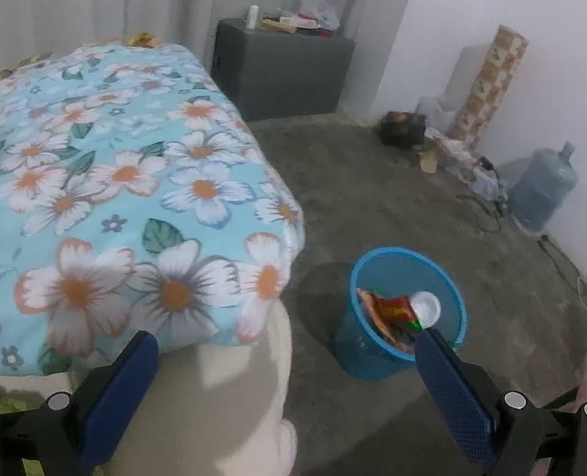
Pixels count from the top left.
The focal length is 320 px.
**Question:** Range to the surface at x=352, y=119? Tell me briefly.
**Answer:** Somewhere near 1539 millimeters.

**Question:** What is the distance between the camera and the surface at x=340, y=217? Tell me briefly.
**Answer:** Roughly 1009 millimeters from the viewpoint.

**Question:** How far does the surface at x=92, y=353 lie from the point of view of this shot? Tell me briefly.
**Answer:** I'd say 138 millimeters.

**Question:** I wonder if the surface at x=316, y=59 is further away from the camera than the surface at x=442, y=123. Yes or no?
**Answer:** No.

